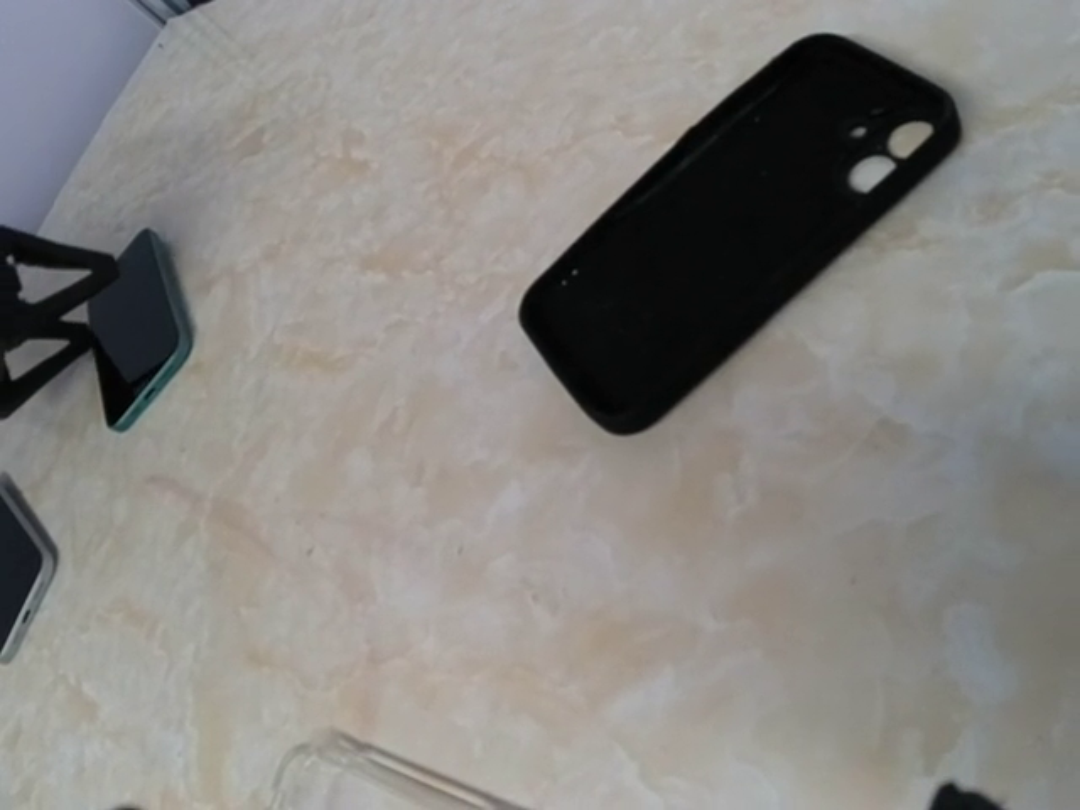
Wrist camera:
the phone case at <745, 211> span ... 15.2 centimeters
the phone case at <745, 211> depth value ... 27.4 centimeters
